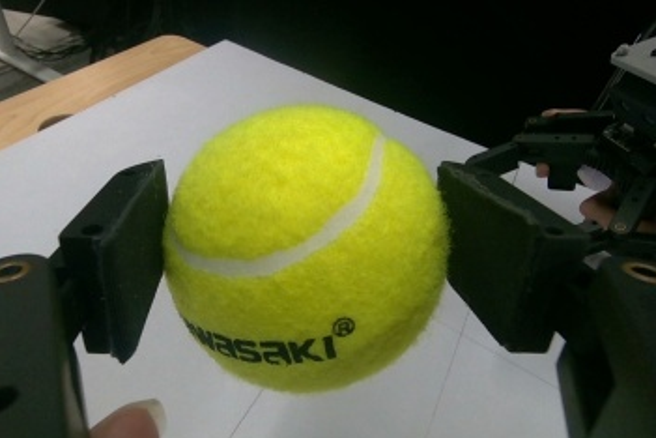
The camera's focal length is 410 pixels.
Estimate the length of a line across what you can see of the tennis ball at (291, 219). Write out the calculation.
True size: about 5.5 cm
Edges: (242, 120), (369, 374)
Size in pixels = sqrt((369 - 242)^2 + (374 - 120)^2) = 284 px
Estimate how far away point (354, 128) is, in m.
0.077
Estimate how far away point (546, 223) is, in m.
0.073
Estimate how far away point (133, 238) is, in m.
0.081
